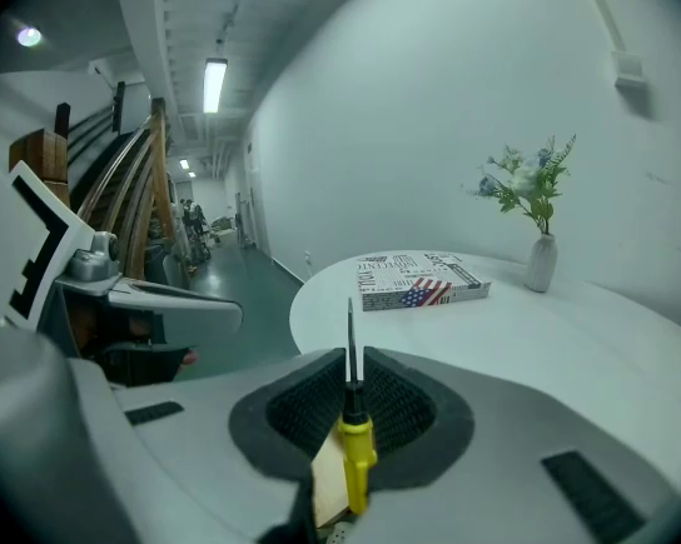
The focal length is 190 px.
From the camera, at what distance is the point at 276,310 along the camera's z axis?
1.636m

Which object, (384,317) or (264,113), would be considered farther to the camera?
(264,113)

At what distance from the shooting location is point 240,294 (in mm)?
1913

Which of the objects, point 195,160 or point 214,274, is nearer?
point 214,274

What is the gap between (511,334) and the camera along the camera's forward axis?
21.9cm

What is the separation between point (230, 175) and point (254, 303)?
324.3cm

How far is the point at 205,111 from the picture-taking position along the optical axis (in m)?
1.676

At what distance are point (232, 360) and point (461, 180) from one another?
5.128 feet

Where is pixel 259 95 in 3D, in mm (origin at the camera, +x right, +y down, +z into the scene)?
(-1061, -2168, 1708)

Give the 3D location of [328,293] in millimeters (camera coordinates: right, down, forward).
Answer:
(-25, 44, 392)

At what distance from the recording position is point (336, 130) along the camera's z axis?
904 mm

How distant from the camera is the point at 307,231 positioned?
1.505 m

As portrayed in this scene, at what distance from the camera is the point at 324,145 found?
1025 mm

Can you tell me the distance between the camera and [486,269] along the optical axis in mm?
421

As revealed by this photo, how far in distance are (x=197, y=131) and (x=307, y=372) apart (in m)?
4.145

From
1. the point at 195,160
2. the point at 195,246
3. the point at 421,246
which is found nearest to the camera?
the point at 421,246

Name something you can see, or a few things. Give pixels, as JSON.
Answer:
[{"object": "yellow-handled screwdriver", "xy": [353, 439]}]

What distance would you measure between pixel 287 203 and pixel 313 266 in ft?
2.224
